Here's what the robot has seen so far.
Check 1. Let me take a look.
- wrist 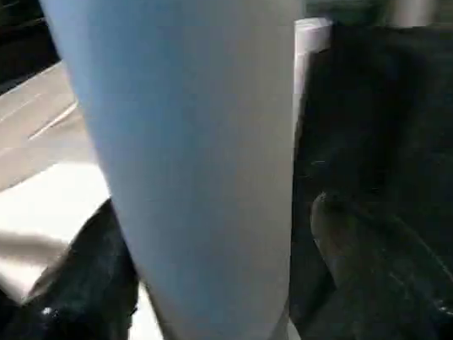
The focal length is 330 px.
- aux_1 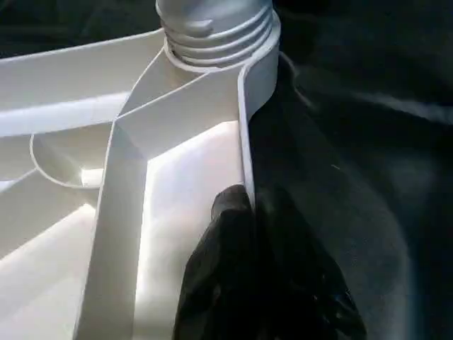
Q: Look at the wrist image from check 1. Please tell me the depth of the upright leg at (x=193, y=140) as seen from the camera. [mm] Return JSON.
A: {"answer_mm": 58}
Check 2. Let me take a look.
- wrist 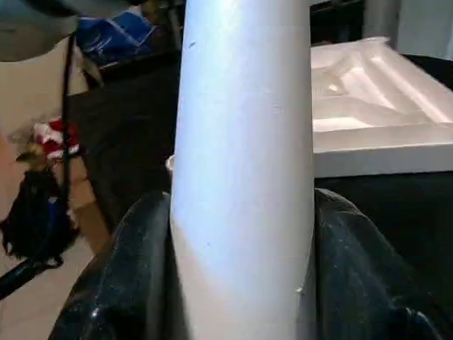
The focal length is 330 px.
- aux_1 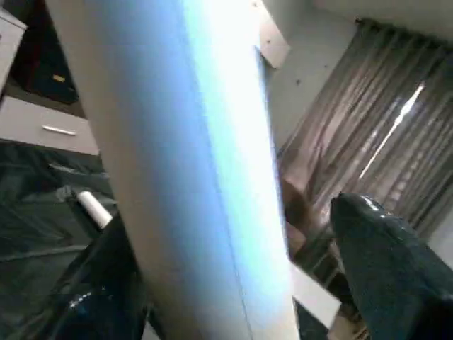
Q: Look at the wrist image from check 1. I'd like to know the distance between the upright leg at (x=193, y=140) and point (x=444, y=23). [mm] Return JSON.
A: {"answer_mm": 1410}
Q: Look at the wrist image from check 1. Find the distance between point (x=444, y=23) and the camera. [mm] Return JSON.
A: {"answer_mm": 1159}
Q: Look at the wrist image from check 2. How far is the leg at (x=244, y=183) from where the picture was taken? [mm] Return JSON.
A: {"answer_mm": 89}
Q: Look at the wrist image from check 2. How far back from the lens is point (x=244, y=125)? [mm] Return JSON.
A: {"answer_mm": 92}
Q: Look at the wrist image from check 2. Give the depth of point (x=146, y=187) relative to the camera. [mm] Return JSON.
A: {"answer_mm": 431}
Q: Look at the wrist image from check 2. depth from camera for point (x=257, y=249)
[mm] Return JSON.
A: {"answer_mm": 85}
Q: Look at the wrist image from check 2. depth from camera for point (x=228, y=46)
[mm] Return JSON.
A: {"answer_mm": 97}
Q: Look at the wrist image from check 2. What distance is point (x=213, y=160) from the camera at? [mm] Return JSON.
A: {"answer_mm": 91}
